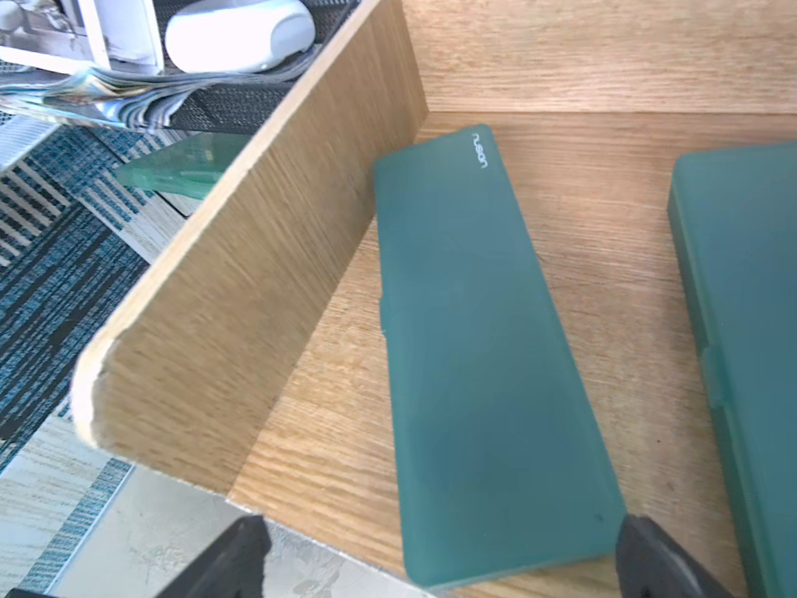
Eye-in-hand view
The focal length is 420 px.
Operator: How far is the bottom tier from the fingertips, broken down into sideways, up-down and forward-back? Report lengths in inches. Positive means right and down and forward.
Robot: 3.1, -1.3, 6.2
